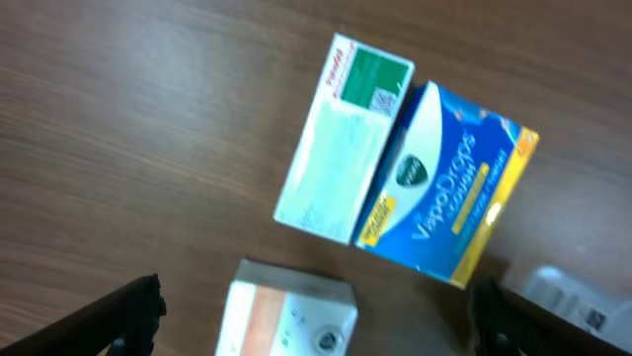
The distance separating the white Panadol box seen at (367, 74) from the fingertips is 0.14 meters.
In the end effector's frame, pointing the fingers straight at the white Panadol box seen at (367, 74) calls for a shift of 0.03 meters to the right and 0.04 meters up.
